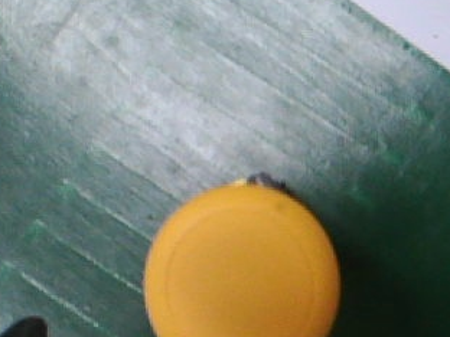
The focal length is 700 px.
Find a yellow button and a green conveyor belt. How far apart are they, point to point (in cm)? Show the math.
Yellow button: pixel (241, 281), depth ≈ 14.6 cm
Green conveyor belt: pixel (48, 45), depth ≈ 20.5 cm
Difference in the image plane ≈ 8.3 cm
Depth difference = 20.5 - 14.6 = 5.9 cm
Distance = sqrt(difference in the image plane^2 + depth difference^2) = sqrt(8.3^2 + 5.9^2) = 10.2 cm
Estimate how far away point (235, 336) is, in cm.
14.5
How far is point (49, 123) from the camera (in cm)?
20.4
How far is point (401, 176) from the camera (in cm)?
19.6
